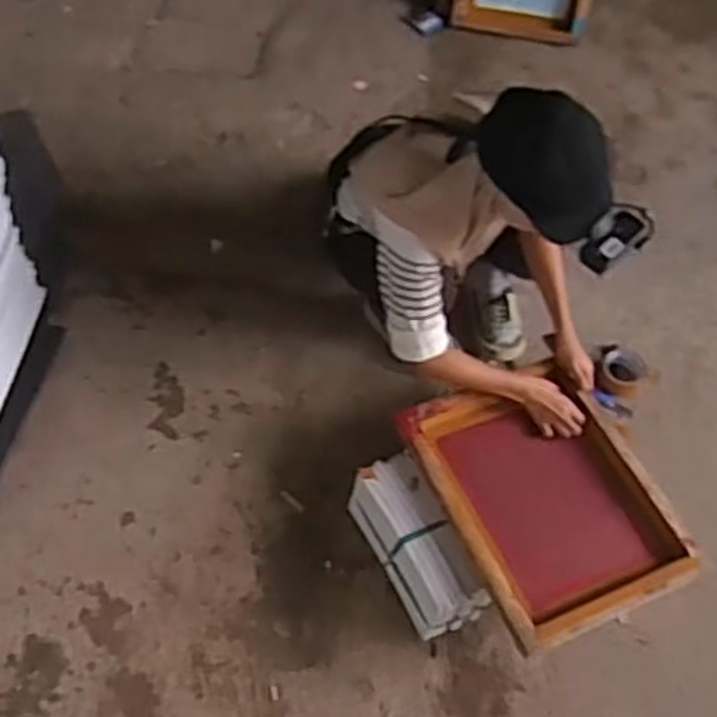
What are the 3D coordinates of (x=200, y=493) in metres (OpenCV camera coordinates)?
(-0.286, 0.244, 1.579)

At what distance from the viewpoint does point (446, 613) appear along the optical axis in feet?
4.484

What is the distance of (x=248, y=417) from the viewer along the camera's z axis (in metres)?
1.649

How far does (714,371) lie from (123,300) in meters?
1.191

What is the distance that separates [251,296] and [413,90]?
26.27 inches

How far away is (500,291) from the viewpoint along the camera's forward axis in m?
1.747

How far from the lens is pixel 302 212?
1828 millimetres

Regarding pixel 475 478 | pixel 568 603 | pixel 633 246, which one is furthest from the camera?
pixel 475 478

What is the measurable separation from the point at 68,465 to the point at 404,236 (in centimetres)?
75.0

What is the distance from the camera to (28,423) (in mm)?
1597

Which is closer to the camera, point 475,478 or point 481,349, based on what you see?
point 475,478

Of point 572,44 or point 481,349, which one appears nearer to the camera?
point 481,349

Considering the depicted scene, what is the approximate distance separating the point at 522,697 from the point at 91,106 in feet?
5.281

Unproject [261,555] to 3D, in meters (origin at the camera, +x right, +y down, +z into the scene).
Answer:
(-0.168, 0.341, 1.514)

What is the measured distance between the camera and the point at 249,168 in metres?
1.939

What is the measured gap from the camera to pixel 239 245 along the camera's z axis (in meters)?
1.849

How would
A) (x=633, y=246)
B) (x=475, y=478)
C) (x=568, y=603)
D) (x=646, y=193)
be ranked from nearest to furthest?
(x=633, y=246), (x=568, y=603), (x=475, y=478), (x=646, y=193)

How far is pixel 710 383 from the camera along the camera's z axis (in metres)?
1.739

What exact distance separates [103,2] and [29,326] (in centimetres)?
105.0

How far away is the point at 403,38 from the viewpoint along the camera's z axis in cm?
216.6

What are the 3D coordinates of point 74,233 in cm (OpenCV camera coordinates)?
(-62.7, -27.5, 191.5)

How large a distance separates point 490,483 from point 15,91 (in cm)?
148.9
